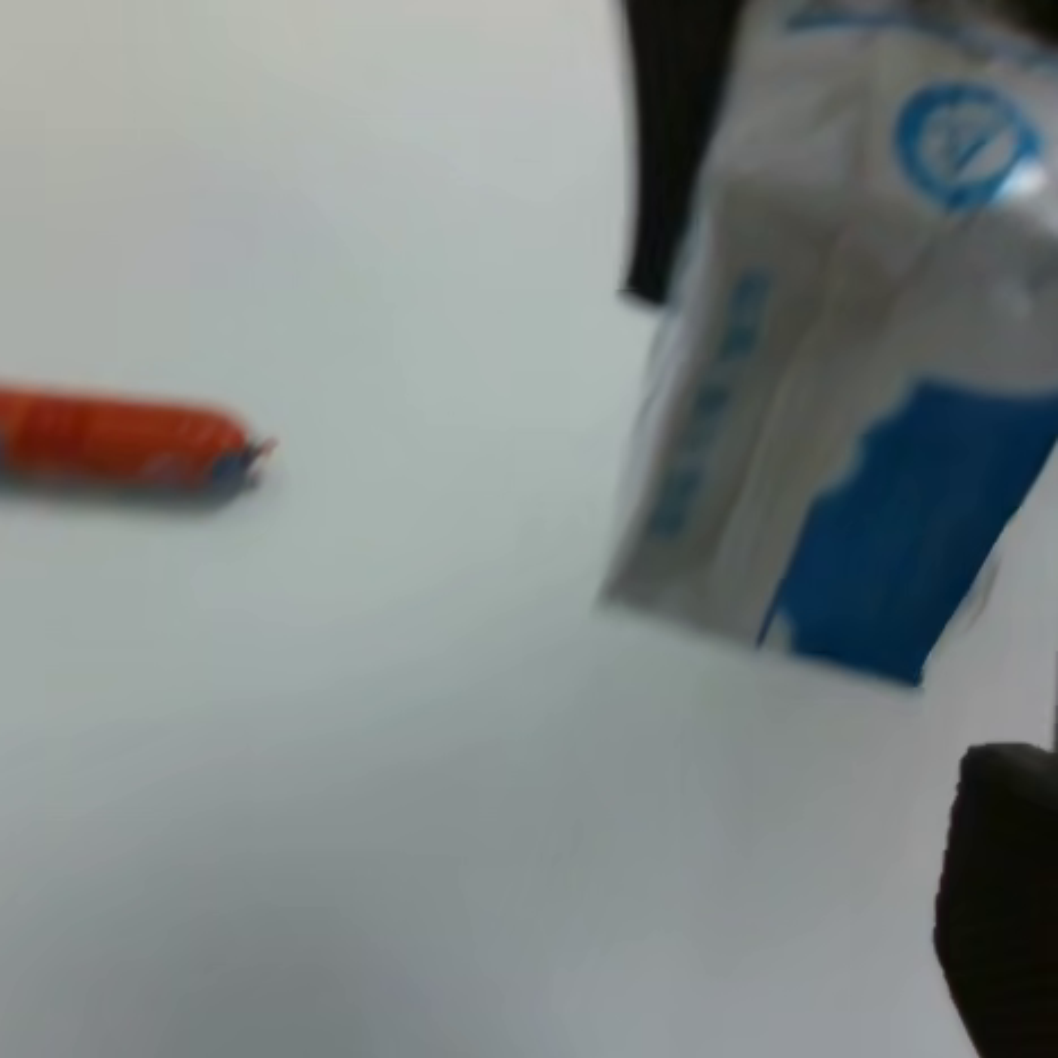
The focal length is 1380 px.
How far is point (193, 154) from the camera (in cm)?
51.2
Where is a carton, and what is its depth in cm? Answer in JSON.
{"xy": [844, 408], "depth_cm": 15.4}
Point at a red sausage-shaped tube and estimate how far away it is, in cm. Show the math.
Pixel: (7, 437)
Opposite edges: (9, 476), (18, 386)
Apparent size = sqrt((18 - 9)**2 + (476 - 386)**2) = 90 px
True size ~ 2.9 cm
Distance from the camera = focal length * true size / apparent size = 1380 * 2.9 / 90 = 44.5 cm
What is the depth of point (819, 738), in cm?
41.2
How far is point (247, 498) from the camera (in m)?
0.453
